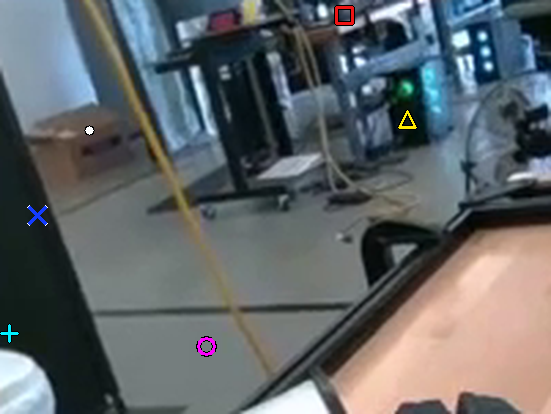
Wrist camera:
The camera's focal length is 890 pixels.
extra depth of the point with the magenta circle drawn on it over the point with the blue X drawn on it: 1.4 ft
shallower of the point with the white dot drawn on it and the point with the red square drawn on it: the point with the red square drawn on it
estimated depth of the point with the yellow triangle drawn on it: 15.2 ft
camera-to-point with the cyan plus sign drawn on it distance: 7.8 ft
